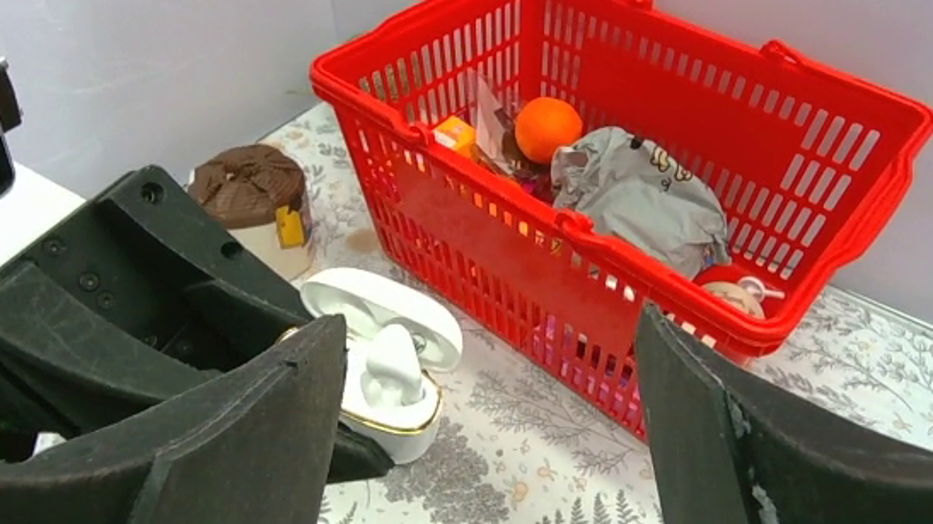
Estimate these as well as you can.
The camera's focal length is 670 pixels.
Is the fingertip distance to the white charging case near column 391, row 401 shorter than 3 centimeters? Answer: nope
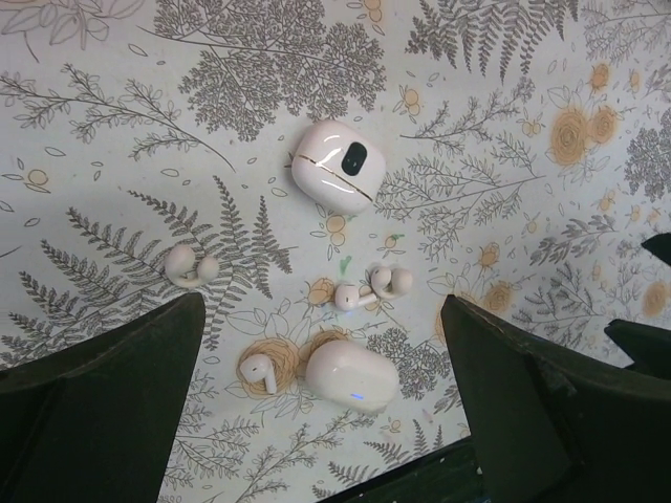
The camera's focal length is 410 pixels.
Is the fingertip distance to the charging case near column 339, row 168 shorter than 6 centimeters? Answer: nope
